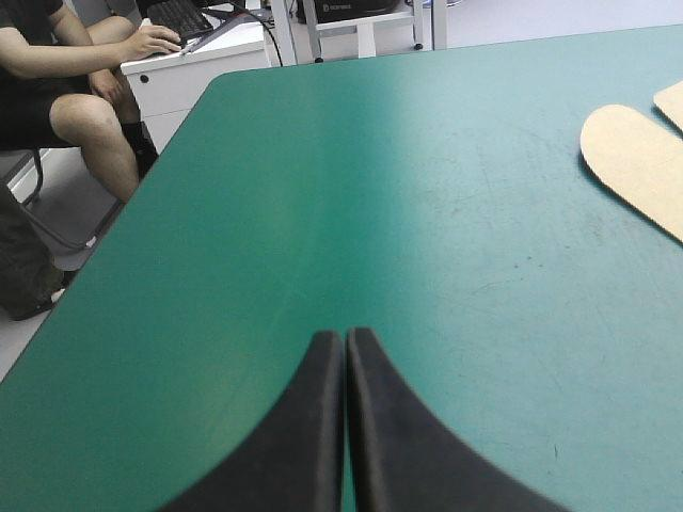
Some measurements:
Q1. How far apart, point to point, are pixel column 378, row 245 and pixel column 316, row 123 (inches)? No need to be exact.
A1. 9 inches

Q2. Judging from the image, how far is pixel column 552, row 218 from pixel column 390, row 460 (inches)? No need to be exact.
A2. 15 inches

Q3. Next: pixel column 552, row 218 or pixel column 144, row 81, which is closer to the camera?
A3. Pixel column 552, row 218

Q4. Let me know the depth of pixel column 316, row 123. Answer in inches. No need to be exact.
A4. 23 inches

